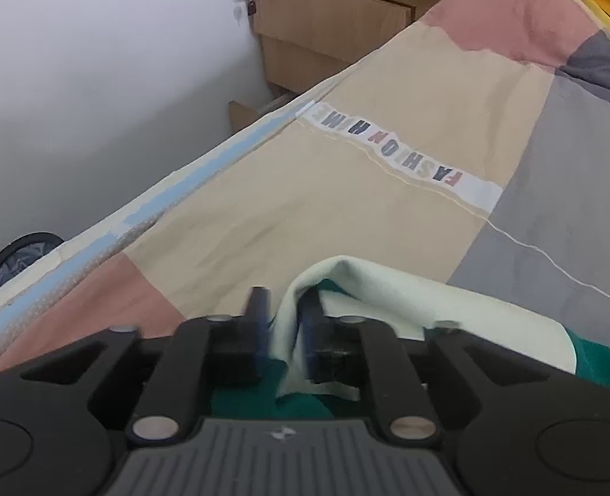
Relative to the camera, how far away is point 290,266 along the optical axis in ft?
1.00

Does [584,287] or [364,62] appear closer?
[584,287]

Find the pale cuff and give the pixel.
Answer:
(403, 309)

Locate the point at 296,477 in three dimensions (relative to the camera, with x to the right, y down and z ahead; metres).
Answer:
(-0.001, 0.032, 0.054)

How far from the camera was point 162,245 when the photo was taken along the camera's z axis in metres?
0.32

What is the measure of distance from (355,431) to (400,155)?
330 millimetres

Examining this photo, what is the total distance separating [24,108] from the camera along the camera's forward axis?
631 mm

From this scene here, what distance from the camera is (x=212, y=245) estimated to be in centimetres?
31.8

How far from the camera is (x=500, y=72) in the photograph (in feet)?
1.43

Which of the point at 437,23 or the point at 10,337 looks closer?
the point at 10,337

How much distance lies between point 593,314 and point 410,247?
149mm

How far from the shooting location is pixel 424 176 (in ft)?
1.15

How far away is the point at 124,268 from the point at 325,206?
16.0 cm

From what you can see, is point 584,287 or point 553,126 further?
point 553,126

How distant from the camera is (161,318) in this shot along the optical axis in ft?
0.91

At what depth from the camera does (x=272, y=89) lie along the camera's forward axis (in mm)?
1093

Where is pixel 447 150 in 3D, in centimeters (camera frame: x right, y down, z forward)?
(12.7, -8.5, 36.9)

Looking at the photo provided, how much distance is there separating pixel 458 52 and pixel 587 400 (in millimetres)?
493
